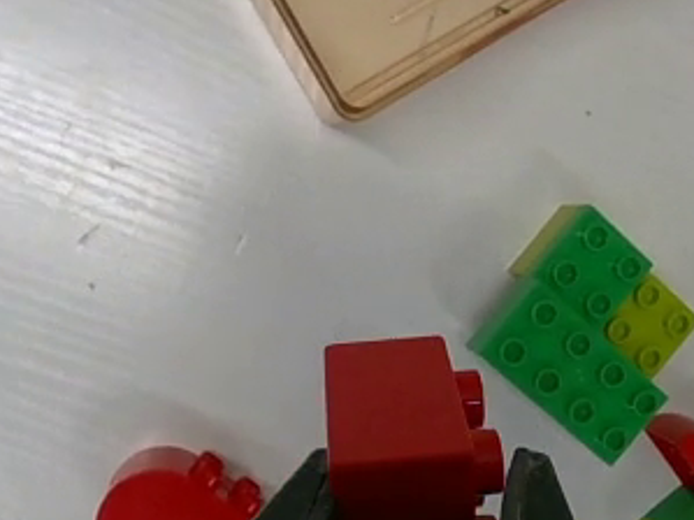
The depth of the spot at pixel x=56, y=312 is 31 cm.
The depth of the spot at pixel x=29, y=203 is 31 cm.
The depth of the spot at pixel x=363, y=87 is 32 cm.
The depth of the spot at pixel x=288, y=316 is 32 cm.
